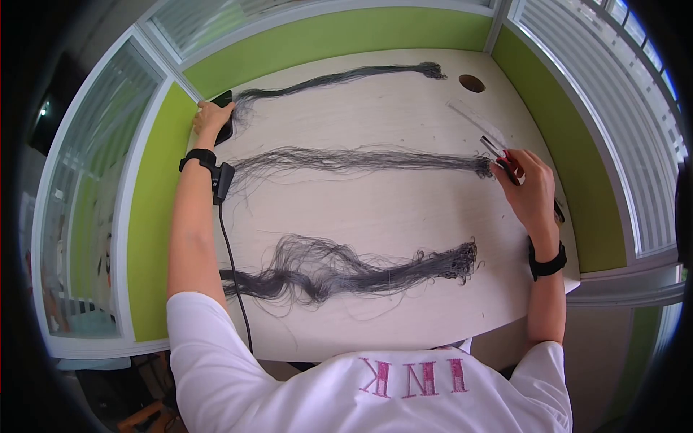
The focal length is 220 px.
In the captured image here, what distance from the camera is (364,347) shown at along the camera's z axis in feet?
0.893

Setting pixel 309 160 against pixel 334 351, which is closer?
pixel 334 351

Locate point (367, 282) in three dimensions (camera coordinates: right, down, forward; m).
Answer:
(0.015, 0.096, 0.296)

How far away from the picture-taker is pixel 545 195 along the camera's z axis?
196 millimetres

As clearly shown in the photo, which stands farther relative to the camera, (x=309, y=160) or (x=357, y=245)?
(x=309, y=160)

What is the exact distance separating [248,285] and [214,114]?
31.9 centimetres

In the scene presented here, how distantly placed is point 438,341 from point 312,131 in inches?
15.49

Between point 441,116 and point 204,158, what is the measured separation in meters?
0.404

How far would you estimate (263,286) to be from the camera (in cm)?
30.7

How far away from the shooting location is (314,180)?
1.123 feet

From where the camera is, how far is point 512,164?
0.827 feet

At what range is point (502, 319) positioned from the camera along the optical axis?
25.7 centimetres

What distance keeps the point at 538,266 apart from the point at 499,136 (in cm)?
24.6

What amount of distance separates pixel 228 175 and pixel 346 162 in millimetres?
203

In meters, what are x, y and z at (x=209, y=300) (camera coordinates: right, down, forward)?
(-0.149, 0.089, 0.176)

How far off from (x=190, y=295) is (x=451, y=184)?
1.223 ft

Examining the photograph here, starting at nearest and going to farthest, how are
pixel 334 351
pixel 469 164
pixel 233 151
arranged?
pixel 334 351 → pixel 469 164 → pixel 233 151

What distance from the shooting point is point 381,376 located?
0.206 m

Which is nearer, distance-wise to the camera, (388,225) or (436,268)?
(436,268)

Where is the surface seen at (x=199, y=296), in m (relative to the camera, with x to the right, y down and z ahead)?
(-0.158, 0.084, 0.169)

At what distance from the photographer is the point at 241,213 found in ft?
1.125

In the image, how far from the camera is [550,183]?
196mm

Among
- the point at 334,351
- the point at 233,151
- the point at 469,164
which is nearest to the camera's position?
the point at 334,351
